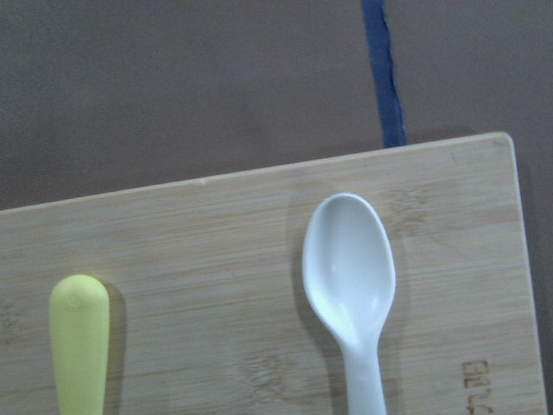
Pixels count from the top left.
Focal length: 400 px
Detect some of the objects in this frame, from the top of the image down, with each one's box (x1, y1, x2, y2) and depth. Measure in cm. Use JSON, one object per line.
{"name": "blue tape strip", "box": [361, 0, 407, 147], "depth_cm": 16.9}
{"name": "wooden cutting board", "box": [0, 133, 546, 415], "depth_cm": 15.7}
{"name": "white plastic spoon", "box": [302, 194, 396, 415], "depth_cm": 14.7}
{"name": "yellow-green handle utensil", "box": [49, 275, 110, 415], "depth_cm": 15.0}

